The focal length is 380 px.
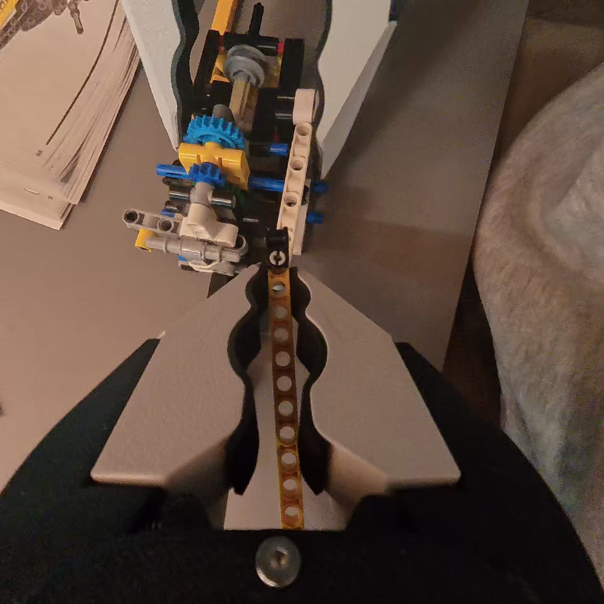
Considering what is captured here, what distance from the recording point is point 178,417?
2.89 inches

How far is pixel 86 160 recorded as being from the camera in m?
0.195

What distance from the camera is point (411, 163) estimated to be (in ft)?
0.647

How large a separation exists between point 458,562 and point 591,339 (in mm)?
138

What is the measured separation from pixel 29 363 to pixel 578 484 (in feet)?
0.800

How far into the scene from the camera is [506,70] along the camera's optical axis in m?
0.204

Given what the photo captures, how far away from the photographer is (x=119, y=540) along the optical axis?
5.1 cm

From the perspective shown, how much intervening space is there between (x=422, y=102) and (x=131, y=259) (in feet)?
0.567

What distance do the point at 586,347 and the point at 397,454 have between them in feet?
0.412

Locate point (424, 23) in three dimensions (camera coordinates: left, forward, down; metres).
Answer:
(-0.065, 0.208, -0.150)

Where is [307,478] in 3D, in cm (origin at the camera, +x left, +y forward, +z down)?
(-0.1, 8.0, 3.8)

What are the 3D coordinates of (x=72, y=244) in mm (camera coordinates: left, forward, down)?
(121, 191, -30)

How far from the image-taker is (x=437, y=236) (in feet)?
0.630

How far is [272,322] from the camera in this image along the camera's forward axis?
127 millimetres

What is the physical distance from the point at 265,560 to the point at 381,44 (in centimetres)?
14.5

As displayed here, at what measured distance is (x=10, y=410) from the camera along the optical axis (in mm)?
178

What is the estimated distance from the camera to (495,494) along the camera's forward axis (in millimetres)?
64
